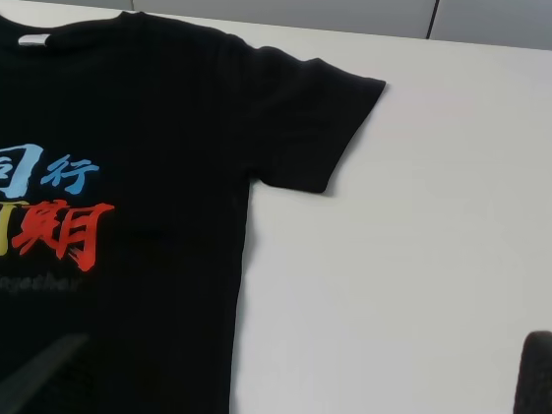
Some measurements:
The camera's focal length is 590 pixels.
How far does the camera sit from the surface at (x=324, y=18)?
roughly 75.2 centimetres

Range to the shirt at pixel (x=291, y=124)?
roughly 55.0 centimetres

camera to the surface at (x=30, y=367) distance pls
roughly 10.2 centimetres

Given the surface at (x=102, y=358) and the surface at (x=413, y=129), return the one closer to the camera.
the surface at (x=102, y=358)

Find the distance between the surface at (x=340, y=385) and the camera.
roughly 38.5 centimetres

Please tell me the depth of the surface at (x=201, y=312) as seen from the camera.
roughly 41.4 centimetres

